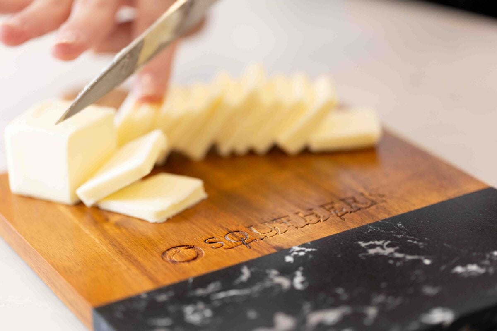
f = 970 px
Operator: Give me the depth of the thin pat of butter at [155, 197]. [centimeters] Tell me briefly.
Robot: It's roughly 39.5 cm from the lens.
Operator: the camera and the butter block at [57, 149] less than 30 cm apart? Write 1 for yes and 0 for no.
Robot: 0
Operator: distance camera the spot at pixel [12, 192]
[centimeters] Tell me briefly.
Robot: Estimated at 40.8 cm.
